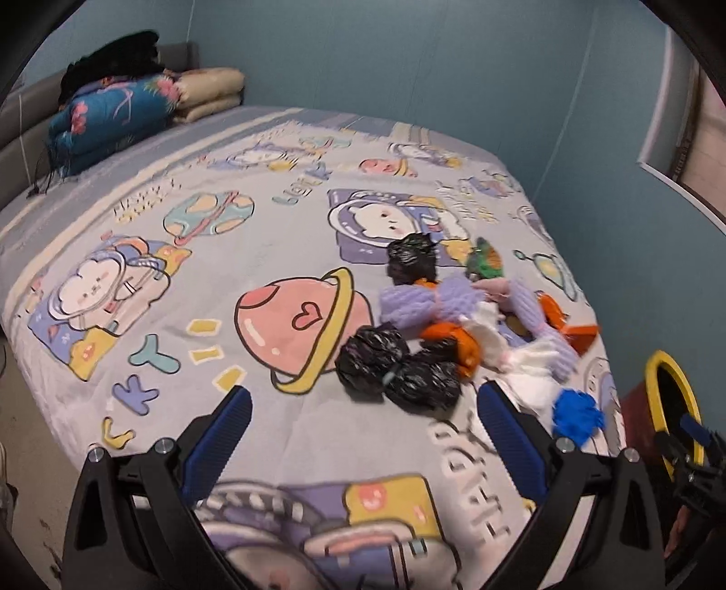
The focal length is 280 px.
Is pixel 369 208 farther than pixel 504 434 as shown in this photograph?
Yes

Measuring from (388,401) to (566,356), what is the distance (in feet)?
0.77

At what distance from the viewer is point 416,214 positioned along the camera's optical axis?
522mm

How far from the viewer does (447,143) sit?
1158 millimetres

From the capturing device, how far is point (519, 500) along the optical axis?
0.18m

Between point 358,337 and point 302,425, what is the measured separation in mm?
91

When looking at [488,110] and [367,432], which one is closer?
[367,432]

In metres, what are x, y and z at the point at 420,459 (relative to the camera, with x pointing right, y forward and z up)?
(0.050, 0.210, -0.129)

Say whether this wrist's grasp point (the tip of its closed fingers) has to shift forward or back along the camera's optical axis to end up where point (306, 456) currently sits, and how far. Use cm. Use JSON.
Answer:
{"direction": "forward", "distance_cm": 6.9}

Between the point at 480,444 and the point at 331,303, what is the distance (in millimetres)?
225

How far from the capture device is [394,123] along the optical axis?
132.5cm

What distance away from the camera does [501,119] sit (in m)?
1.20

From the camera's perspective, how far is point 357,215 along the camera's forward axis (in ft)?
1.59

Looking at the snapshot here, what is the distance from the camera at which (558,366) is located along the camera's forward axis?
11.10 inches

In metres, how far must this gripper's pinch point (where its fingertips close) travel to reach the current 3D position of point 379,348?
0.11

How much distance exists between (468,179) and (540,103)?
3.598 feet

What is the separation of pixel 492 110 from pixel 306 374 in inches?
67.58

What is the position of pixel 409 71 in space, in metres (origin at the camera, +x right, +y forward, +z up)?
(0.265, 1.151, 1.352)

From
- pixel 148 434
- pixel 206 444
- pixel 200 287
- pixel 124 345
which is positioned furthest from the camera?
pixel 200 287

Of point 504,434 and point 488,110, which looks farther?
point 488,110

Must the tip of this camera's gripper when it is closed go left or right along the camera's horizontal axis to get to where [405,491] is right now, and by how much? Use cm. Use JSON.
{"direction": "right", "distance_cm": 3.5}

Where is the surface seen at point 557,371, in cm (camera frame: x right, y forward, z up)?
(24.6, 28.4, -7.9)

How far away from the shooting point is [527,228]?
23.33 inches

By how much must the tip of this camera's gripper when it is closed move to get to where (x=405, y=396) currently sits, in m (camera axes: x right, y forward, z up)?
(0.038, 0.105, -0.043)

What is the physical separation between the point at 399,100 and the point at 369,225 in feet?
4.52

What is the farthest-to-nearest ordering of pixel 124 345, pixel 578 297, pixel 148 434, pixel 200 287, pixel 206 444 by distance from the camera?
pixel 578 297 → pixel 200 287 → pixel 124 345 → pixel 148 434 → pixel 206 444

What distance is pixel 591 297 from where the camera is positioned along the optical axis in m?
0.80
